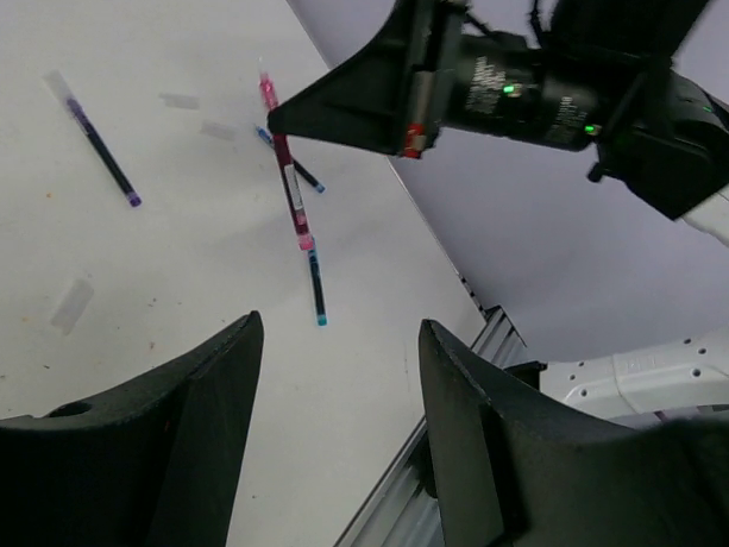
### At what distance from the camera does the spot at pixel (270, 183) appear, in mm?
565 mm.

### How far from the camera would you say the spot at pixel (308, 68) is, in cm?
72.3 cm.

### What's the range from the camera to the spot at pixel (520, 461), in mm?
60 mm.

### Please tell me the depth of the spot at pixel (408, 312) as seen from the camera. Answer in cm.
65.6 cm.

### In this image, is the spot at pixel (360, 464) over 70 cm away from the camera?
No.

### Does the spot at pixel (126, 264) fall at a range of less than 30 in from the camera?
Yes.

